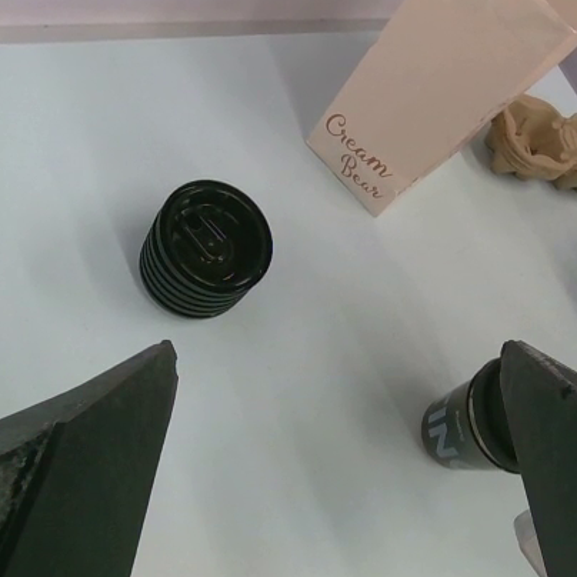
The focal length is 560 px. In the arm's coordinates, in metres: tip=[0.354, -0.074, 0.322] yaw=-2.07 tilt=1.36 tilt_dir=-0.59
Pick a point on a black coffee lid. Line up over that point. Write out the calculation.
Black coffee lid: pixel (209, 247)
Where the gripper would land: (168, 489)
Offset right in the picture ≈ -0.002 m
Offset up in the picture ≈ 0.166 m
Picture right, in the arm's axes = (cos(yaw), sin(yaw)) = (cos(-2.07), sin(-2.07)) = (-0.479, -0.878)
Picture up, in the arm's axes = (-sin(yaw), cos(yaw)) = (0.878, -0.479)
Move = offset right × picture right + offset up × picture up = -0.002 × (-0.479, -0.878) + 0.166 × (0.878, -0.479) = (0.147, -0.078) m
Target = tip + move = (0.354, -0.074) + (0.147, -0.078) = (0.501, -0.152) m
Distance to move = √(0.147² + (-0.078)²) = 0.166 m
Lined up before moving (within 0.02 m)? 0.166 ≥ 0.02, so no
